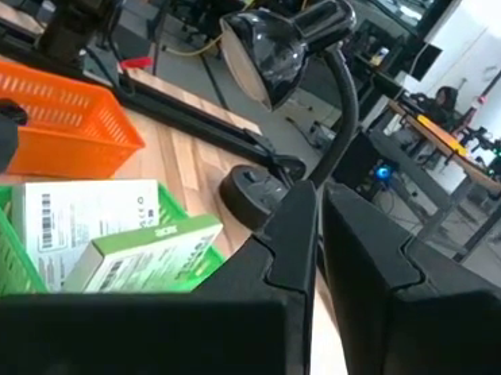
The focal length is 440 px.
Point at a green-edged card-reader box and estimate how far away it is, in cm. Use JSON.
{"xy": [135, 261], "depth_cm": 27.9}
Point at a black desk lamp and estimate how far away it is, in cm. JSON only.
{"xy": [270, 42], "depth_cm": 51.6}
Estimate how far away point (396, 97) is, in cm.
377.5
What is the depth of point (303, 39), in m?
0.526
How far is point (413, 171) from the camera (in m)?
3.454
